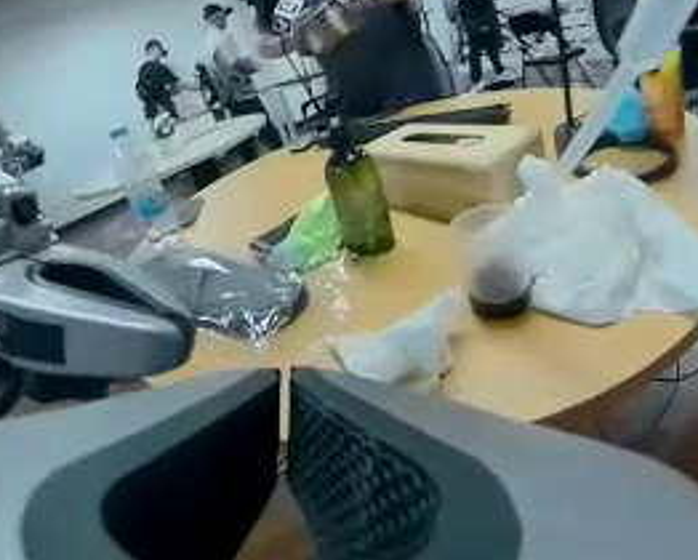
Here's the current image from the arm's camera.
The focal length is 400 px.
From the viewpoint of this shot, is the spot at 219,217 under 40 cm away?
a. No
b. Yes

a. No

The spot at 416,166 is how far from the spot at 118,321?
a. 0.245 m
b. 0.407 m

b. 0.407 m

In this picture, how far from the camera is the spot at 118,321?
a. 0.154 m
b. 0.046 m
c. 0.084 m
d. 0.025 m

a. 0.154 m

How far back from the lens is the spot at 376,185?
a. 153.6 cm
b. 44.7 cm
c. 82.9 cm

b. 44.7 cm

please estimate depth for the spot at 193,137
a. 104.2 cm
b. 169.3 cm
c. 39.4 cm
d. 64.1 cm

b. 169.3 cm

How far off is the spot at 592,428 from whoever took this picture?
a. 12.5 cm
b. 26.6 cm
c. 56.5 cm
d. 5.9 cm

b. 26.6 cm

